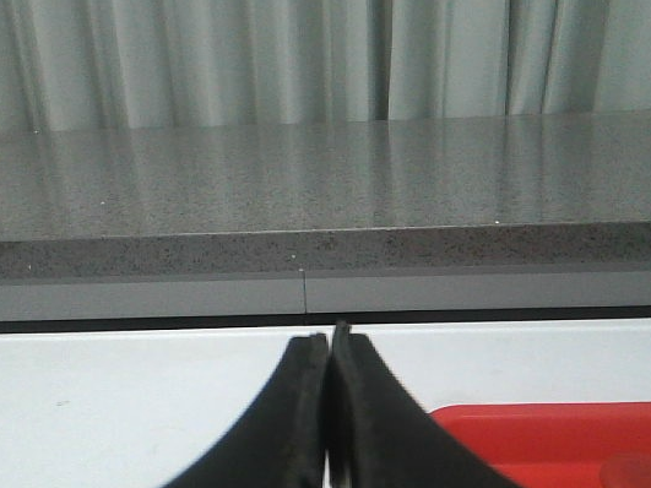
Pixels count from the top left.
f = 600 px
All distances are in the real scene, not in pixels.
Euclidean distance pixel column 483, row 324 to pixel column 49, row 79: 93.0 centimeters
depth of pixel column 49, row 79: 110.7 centimeters
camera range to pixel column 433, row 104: 113.1 centimeters
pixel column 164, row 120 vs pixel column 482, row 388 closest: pixel column 482, row 388
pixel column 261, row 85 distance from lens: 112.7 centimeters
